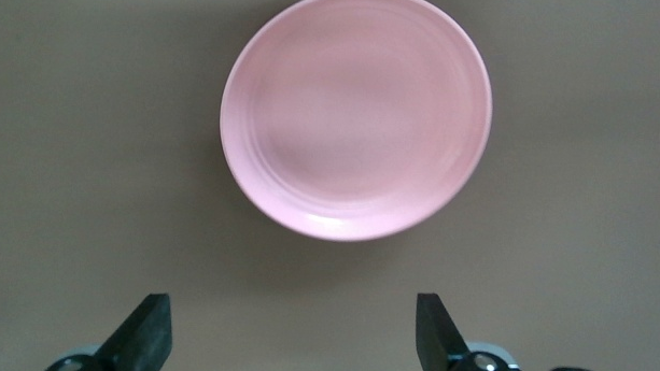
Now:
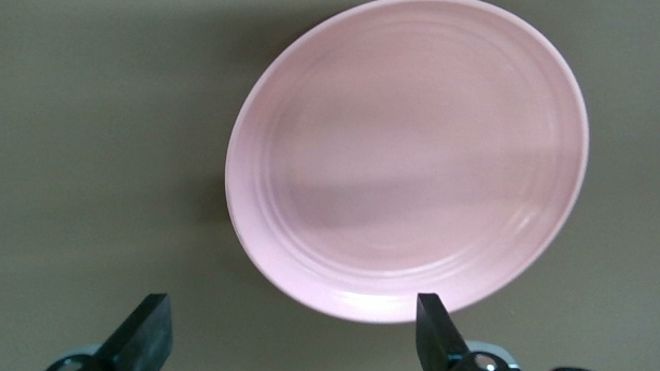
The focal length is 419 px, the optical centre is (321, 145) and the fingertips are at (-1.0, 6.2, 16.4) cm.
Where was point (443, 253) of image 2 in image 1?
[392, 187]
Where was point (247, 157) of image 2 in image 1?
[236, 112]
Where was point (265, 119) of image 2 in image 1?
[248, 85]
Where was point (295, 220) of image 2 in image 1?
[276, 163]
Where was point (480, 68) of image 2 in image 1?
[409, 42]
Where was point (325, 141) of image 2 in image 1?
[296, 100]
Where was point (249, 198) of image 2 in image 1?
[239, 144]
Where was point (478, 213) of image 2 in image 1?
[418, 156]
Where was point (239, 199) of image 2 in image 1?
[232, 144]
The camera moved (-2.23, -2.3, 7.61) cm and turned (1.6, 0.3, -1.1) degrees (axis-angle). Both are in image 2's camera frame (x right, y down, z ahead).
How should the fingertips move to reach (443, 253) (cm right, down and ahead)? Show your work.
In image 1: (392, 187)
Lens distortion: small
With the camera's turn undone = (392, 187) rotated by (-1.6, -0.3, 1.1) degrees = (389, 200)
Shift in x = 389 − 443 = -54 px
Pixels from centre = 389 − 321 = 68 px
Depth = (focal length × move right − pixels from centre × move ahead) ÷ shift = (419 × (-2.23) − 68 × 7.61) ÷ (-54) = (-934.37 − 517.48) ÷ (-54) = -1451.85 ÷ (-54) = 26.9 cm
Right of the camera = (x − centre x) × depth ÷ focal length = (443 − 321) × 26.9 ÷ 419 = 7.8 cm
Down from the camera = (y − centre y) × depth ÷ focal length = (253 − 145) × 26.9 ÷ 419 = 6.9 cm
From the fingertips = (right, down, depth) − fingertips = (7.8, 6.9, 26.9) − (-1.0, 6.2, 16.4) = (8.8, 0.7, 10.5) cm
Would closing now pinch that exact spot? no
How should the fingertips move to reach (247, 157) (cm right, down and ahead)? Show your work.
In image 1: (236, 112)
Lens distortion: small
With the camera's turn undone = (236, 112) rotated by (-1.6, -0.3, 1.1) degrees = (234, 122)
Shift in y = 122 − 157 = -35 px
Pixels from centre = 122 − 145 = -23 px
Depth = (focal length × move down − pixels from centre × move ahead) ÷ shift = (419 × (-2.3) − (-23) × 7.61) ÷ (-35) = (-963.7 − (-175.03)) ÷ (-35) = -788.67 ÷ (-35) = 22.5 cm
Right of the camera = (x − centre x) × depth ÷ focal length = (247 − 321) × 22.5 ÷ 419 = -4.0 cm
Down from the camera = (y − centre y) × depth ÷ focal length = (157 − 145) × 22.5 ÷ 419 = 0.6 cm
From the fingertips = (right, down, depth) − fingertips = (-4.0, 0.6, 22.5) − (-1.0, 6.2, 16.4) = (-3.0, -5.6, 6.1) cm
Would closing now pinch that exact spot? no
